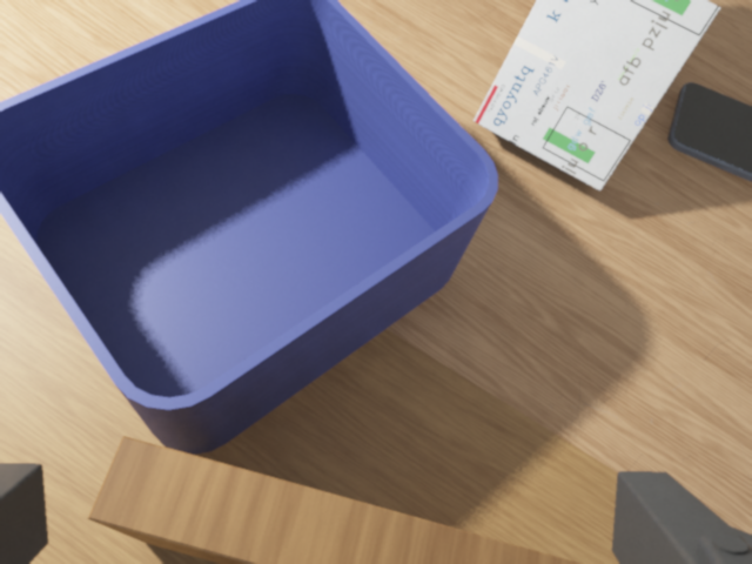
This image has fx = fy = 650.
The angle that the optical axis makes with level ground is 63°.
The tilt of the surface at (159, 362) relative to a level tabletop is 0°.
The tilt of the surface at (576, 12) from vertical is 37°.
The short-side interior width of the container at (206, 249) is 7.4 in.
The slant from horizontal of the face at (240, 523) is 0°.
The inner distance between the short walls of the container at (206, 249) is 8.8 in.
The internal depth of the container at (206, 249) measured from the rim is 3.8 in.
